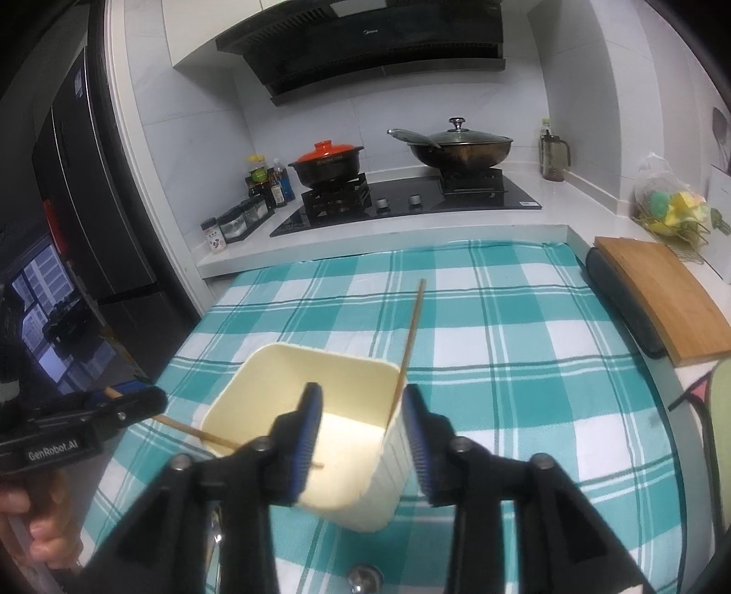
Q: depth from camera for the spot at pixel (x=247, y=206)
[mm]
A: 866 millimeters.
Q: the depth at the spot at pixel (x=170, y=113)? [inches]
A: 22.1 inches.
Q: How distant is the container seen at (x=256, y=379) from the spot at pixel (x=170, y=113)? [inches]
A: 36.1 inches.
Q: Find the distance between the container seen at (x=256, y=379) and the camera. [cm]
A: 26.6 centimeters.
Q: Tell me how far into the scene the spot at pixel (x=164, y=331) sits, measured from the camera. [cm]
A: 94.4 centimeters.
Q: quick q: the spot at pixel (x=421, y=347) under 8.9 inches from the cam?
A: No.
